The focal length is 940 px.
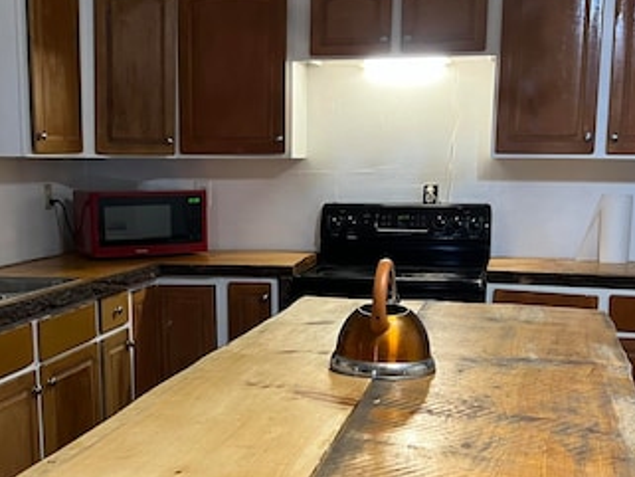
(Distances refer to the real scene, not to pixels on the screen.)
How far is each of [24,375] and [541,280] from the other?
6.35ft

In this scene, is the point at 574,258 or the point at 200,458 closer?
the point at 200,458

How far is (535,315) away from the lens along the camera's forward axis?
2567 mm

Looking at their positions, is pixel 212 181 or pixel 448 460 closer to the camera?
pixel 448 460

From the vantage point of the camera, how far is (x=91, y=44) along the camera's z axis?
151 inches

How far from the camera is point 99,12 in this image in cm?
385

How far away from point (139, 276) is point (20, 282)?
0.47 metres

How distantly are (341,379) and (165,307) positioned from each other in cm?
212

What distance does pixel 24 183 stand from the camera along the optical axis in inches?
155

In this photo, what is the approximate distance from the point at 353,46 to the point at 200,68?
0.65m

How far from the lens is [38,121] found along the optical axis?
348 centimetres

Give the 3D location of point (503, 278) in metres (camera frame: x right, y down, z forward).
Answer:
(0.70, 0.15, 3.67)

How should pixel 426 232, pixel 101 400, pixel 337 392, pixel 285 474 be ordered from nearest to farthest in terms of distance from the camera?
1. pixel 285 474
2. pixel 337 392
3. pixel 101 400
4. pixel 426 232

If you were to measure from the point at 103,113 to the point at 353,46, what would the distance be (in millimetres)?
1060

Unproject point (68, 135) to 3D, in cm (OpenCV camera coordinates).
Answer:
(-99, -41, 371)

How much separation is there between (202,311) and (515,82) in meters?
1.52

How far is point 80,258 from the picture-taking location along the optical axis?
13.3 feet

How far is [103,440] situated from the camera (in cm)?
141

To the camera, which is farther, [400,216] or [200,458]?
[400,216]

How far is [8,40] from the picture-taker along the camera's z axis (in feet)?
11.2

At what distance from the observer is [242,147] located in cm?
402

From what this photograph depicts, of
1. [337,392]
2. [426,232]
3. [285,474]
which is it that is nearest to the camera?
[285,474]

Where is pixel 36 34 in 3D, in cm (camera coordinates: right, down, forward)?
(-105, -76, 349)
